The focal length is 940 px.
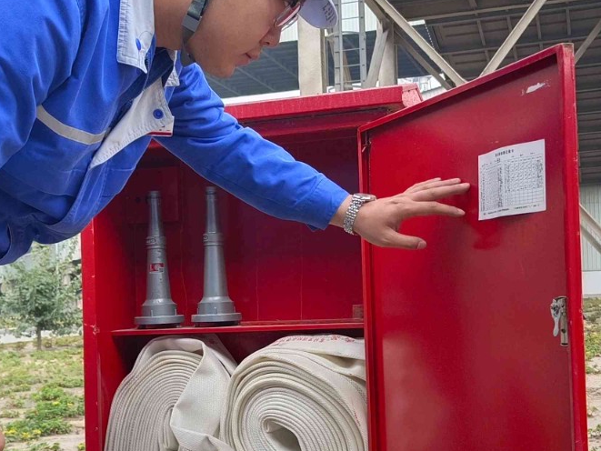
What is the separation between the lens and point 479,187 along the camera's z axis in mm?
2495

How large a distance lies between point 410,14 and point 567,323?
1936 centimetres

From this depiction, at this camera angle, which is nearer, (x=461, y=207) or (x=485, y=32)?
(x=461, y=207)

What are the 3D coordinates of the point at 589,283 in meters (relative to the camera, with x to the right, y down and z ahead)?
(12.18, 2.47, 40.13)

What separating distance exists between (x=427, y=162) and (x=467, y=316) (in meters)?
0.47

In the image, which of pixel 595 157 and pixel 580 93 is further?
pixel 595 157

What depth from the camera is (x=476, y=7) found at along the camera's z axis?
20518mm

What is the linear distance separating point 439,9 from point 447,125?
18764 millimetres

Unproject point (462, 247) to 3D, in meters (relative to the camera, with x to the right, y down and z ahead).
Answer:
(0.44, 0.06, 2.58)

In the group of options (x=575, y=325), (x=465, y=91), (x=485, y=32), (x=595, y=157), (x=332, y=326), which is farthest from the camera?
(x=595, y=157)

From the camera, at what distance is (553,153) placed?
7.31ft

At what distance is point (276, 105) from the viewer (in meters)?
3.06

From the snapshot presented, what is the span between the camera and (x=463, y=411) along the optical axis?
8.36 feet

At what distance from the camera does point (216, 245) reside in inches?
132

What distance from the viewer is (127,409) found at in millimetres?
3235

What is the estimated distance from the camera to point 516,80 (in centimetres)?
238

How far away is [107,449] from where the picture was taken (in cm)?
321

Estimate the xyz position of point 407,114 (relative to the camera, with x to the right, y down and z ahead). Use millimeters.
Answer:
(310, -320, 2782)

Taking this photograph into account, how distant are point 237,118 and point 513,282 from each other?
1.23m

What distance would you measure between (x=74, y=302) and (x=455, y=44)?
39.3 ft

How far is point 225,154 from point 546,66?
0.84 m

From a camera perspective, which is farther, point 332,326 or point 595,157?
point 595,157

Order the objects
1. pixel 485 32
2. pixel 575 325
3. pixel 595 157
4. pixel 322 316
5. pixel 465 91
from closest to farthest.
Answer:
1. pixel 575 325
2. pixel 465 91
3. pixel 322 316
4. pixel 485 32
5. pixel 595 157
